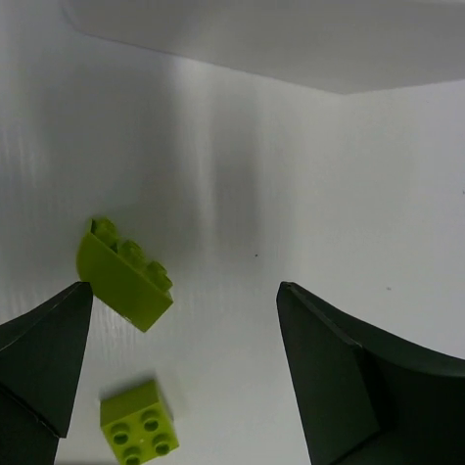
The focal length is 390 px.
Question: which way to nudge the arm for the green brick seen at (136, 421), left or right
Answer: left

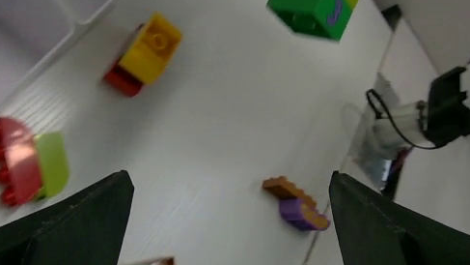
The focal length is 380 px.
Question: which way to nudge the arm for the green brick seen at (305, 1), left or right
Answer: right

